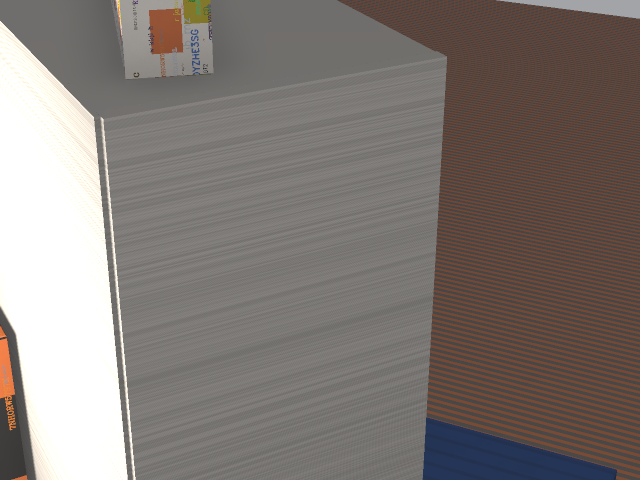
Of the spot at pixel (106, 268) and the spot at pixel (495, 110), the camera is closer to the spot at pixel (106, 268).
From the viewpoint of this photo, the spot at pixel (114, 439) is 79 cm away.
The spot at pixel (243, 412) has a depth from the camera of 80 cm.
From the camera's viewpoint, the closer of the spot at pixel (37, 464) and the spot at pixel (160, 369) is the spot at pixel (160, 369).
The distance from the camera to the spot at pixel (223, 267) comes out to 74 cm.
